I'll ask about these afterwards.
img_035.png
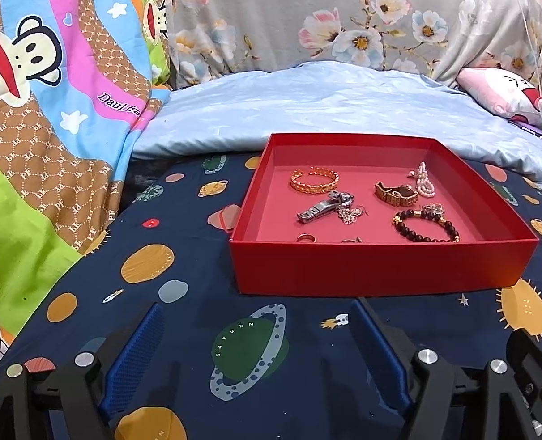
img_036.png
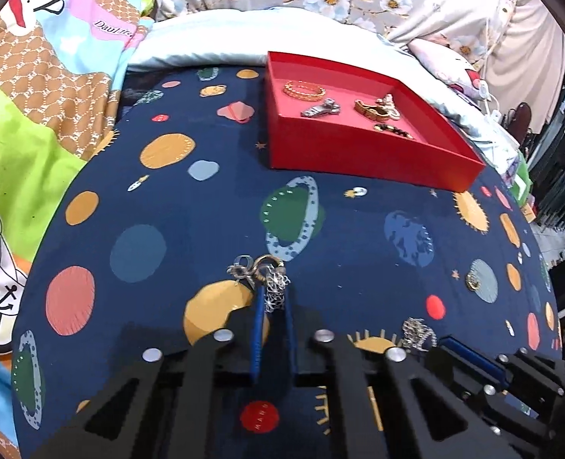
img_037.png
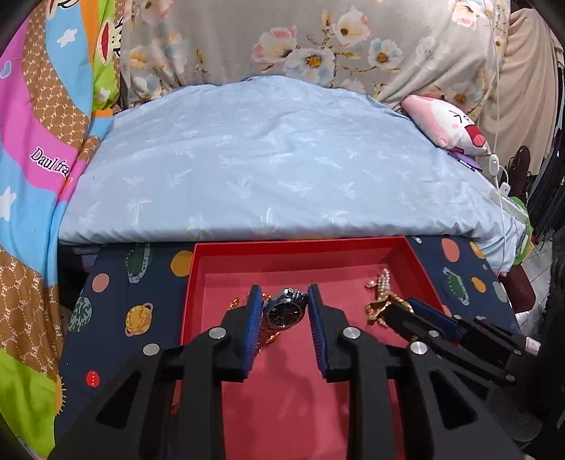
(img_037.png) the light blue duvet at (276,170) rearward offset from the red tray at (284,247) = 12.0 cm
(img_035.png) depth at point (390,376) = 6.6 cm
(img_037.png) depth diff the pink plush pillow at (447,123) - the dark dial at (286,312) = 51.7 cm
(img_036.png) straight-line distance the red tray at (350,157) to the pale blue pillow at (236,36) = 44.9 cm
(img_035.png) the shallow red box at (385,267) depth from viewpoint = 16.5 cm
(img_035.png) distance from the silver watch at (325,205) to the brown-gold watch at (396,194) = 8.7 cm
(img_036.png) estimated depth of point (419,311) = 13.8 cm
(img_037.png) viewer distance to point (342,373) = 6.4 cm
